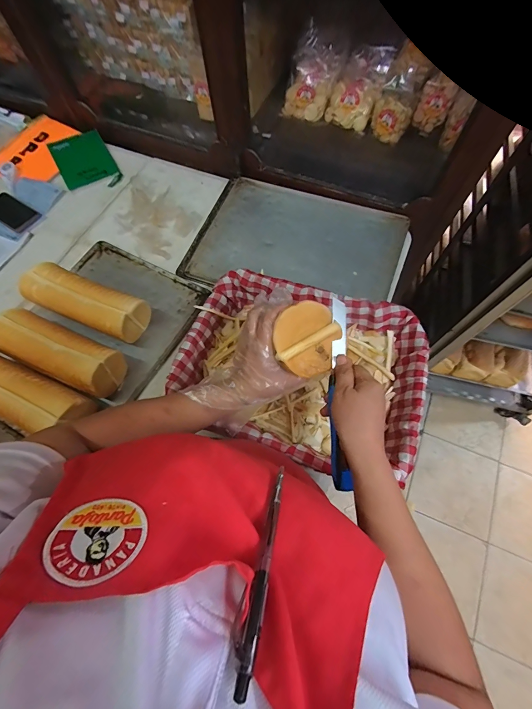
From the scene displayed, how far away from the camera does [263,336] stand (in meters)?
0.391

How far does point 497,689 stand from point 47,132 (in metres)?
2.319

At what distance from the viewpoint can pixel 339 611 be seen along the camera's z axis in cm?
18.9

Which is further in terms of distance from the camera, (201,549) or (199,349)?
(199,349)

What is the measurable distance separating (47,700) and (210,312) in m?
0.516

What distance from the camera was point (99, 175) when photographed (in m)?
0.854

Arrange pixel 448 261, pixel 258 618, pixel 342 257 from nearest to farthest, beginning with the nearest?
pixel 258 618, pixel 342 257, pixel 448 261

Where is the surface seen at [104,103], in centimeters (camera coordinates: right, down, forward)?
(-48.4, -75.2, 92.2)

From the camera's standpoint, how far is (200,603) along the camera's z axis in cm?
17.5

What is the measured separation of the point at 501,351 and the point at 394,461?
34.10 inches

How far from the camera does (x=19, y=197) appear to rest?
78.9cm

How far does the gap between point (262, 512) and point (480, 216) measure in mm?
1001

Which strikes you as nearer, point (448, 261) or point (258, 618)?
point (258, 618)

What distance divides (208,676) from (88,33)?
120.8cm

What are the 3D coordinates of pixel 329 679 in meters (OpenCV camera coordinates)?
(0.033, 0.170, 0.161)

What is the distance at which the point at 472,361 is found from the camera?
1060 mm

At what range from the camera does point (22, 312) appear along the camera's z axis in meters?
0.583

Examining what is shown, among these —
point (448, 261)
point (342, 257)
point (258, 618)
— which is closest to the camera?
point (258, 618)

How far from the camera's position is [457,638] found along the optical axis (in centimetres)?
26.7

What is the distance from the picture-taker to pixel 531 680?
3.326ft

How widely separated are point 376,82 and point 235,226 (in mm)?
446

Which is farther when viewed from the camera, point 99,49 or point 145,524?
point 99,49

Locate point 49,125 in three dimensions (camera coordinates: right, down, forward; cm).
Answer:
(-64.4, -68.2, 91.3)
